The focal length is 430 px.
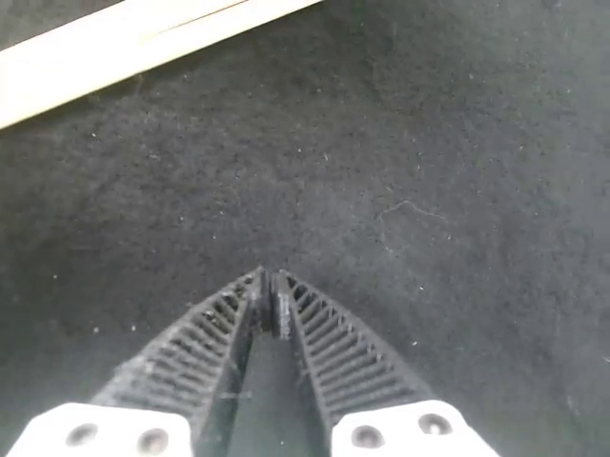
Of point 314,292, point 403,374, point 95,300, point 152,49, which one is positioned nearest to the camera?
point 403,374

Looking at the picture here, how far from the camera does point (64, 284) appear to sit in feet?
0.48

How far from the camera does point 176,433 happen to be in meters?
0.07

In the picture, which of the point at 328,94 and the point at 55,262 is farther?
the point at 328,94

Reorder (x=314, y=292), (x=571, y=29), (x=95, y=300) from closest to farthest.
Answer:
1. (x=314, y=292)
2. (x=95, y=300)
3. (x=571, y=29)

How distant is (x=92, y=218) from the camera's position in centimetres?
15.2

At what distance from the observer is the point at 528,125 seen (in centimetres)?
19.4

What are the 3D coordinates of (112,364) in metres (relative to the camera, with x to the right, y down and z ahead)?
(-0.061, 0.047, 0.143)

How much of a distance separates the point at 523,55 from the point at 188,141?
15.9 cm

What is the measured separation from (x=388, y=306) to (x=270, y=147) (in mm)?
76

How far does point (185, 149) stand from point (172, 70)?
0.03 m

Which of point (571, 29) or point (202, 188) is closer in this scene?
point (202, 188)

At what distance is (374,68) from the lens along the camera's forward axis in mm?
188

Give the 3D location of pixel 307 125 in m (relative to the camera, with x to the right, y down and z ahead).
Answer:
(0.003, -0.039, 0.175)

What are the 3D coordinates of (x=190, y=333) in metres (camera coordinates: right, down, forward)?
(-0.026, 0.026, 0.101)

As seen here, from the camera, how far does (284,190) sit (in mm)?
167

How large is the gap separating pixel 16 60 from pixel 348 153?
128mm

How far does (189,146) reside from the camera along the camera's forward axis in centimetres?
16.4

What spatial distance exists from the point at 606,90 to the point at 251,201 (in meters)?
0.18

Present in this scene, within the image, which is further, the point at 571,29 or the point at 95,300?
the point at 571,29

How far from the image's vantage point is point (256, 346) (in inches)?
5.79

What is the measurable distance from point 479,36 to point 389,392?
0.18 metres

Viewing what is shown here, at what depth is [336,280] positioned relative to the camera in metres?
0.16
